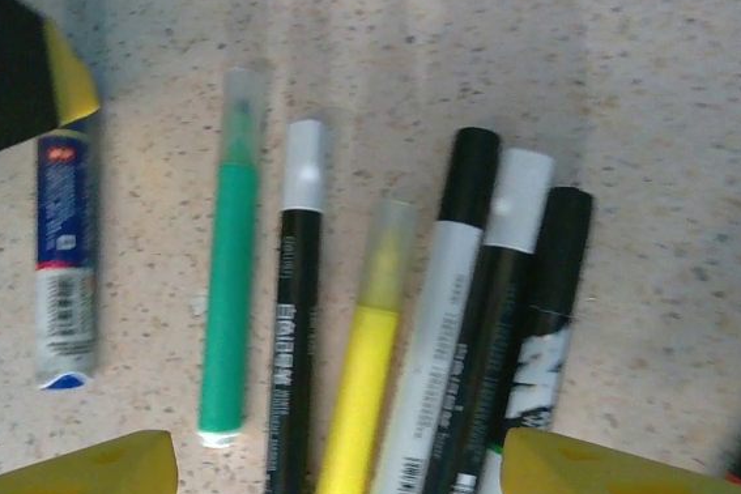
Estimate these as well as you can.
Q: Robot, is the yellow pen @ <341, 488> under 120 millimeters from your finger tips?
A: yes
